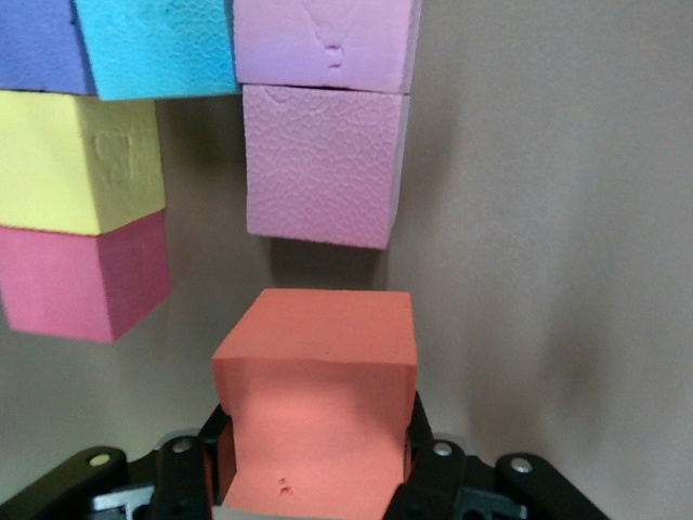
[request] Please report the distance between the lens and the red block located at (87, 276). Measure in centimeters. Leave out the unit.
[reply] 20.3
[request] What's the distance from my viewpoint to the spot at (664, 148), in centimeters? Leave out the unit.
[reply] 19.3
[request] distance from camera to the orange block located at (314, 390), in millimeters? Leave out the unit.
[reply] 128
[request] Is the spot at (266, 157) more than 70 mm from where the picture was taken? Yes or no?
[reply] Yes
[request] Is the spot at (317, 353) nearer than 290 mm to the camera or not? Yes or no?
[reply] Yes
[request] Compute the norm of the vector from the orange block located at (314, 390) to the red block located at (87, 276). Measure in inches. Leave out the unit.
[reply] 5.6
